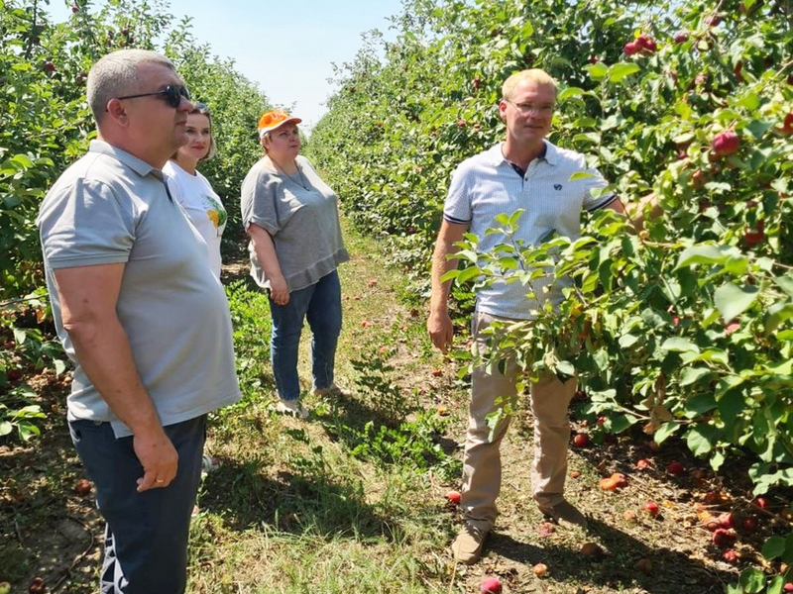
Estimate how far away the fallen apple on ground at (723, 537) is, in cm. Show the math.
Opposite edges: (710, 539), (735, 539)
Actual size ≈ 9.9 cm
Size in the image = 735 - 710 = 25 px
Focal length ≈ 680 px
Distance = focal length × actual size / size in the image = 680 × 9.9 / 25 = 269.3 cm
